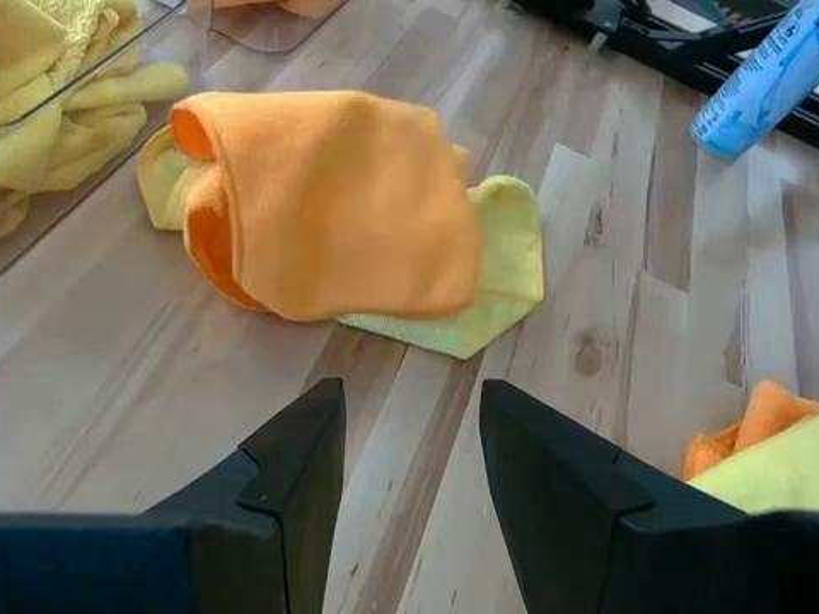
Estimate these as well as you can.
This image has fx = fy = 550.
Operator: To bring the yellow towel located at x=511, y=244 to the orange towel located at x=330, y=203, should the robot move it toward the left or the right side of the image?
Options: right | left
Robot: left
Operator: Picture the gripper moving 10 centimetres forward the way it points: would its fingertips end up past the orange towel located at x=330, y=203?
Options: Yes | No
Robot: No
